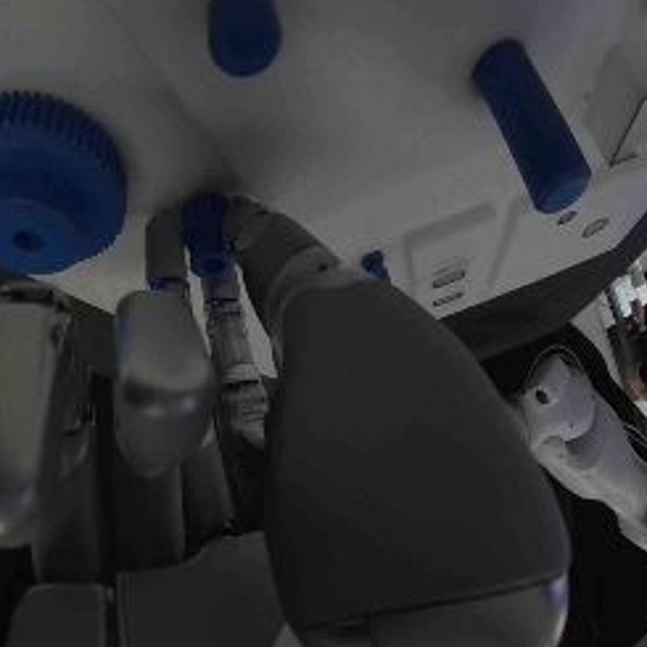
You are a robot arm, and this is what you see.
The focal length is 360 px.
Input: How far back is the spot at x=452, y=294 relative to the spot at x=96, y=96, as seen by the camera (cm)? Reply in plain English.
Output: by 18.8 cm
